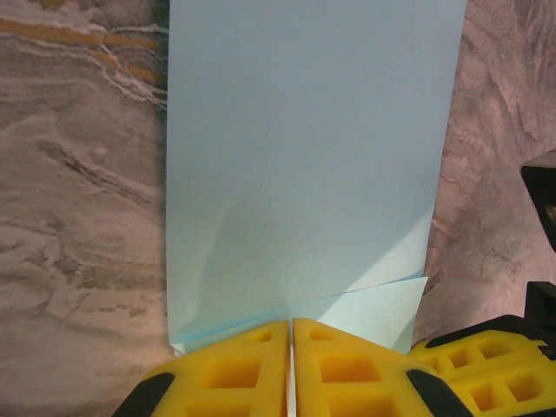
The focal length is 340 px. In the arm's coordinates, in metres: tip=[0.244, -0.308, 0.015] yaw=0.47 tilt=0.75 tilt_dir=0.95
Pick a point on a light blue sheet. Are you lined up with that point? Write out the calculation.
Light blue sheet: pixel (307, 106)
Spot straight below the gripper: (282, 334)
Offset right in the image ≈ 0.007 m
Offset up in the image ≈ 0.063 m
Image right, in the arm's axes = (cos(yaw), sin(yaw)) = (cos(0.47), sin(0.47)) = (0.892, 0.453)
Image up, in the arm's axes = (-sin(yaw), cos(yaw)) = (-0.453, 0.892)
Move = offset right × image right + offset up × image up = 0.007 × (0.892, 0.453) + 0.063 × (-0.453, 0.892) = (-0.022, 0.059) m
New position = tip + move = (0.244, -0.308) + (-0.022, 0.059) = (0.222, -0.249) m
Distance to move = √((-0.022)² + 0.059²) = 0.063 m
Lined up (within 0.02 m)? 0.063 ≥ 0.02, so no
